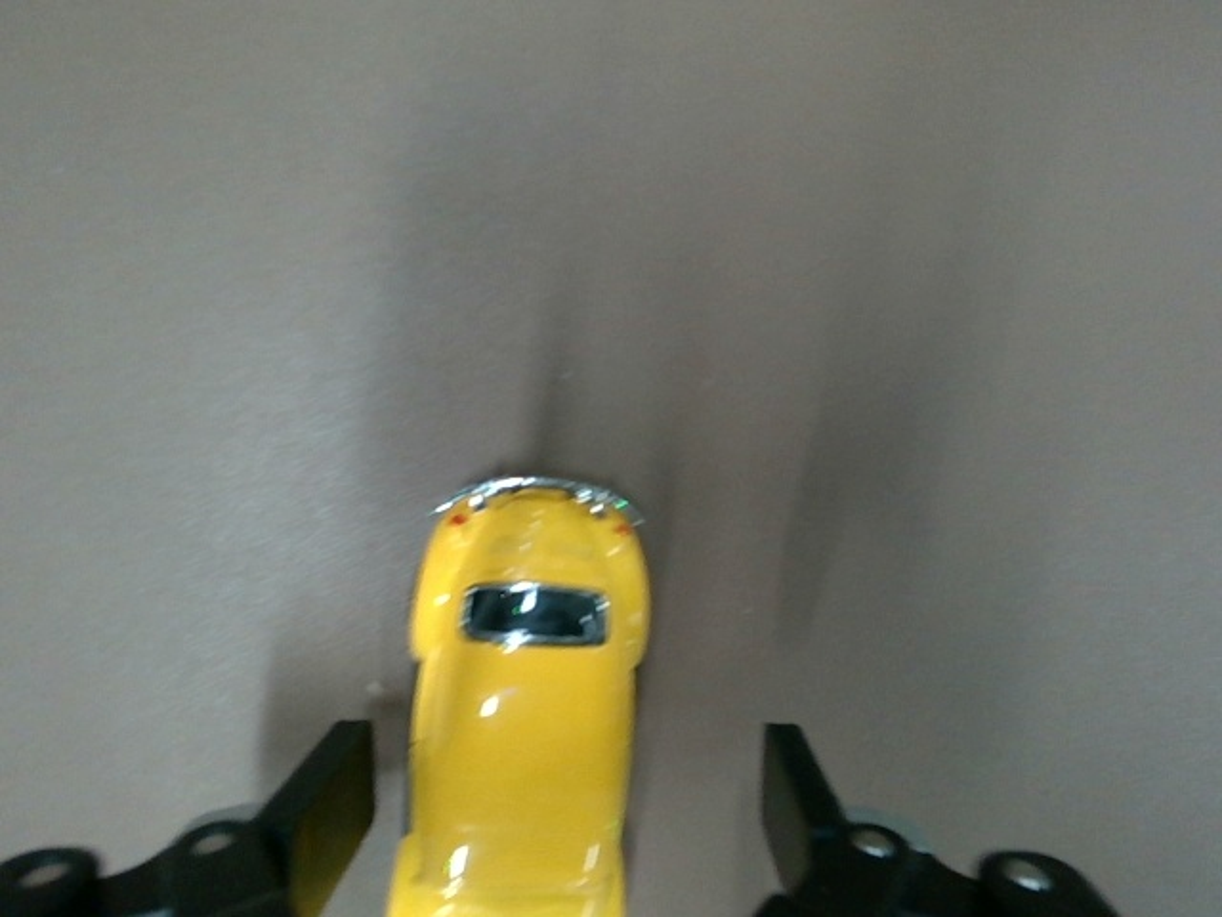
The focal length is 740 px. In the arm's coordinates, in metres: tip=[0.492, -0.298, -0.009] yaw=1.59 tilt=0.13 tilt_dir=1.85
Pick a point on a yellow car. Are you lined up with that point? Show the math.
Yellow car: pixel (520, 734)
Going straight down, the gripper lands at: (570, 746)
Error right in the picture ≈ -0.010 m
Error up in the picture ≈ 0.018 m
Picture right, in the arm's axes = (cos(yaw), sin(yaw)) = (cos(1.59), sin(1.59)) = (-0.019, 1.000)
Picture up, in the arm's axes = (-sin(yaw), cos(yaw)) = (-1.000, -0.019)
Move = error right × picture right + error up × picture up = -0.010 × (-0.019, 1.000) + 0.018 × (-1.000, -0.019) = (-0.018, -0.010) m
Goal = tip + move = (0.492, -0.298) + (-0.018, -0.010) = (0.474, -0.308) m
Distance to move = √((-0.018)² + (-0.010)²) = 0.021 m
Lined up (within 0.02 m)? 0.021 ≥ 0.02, so no
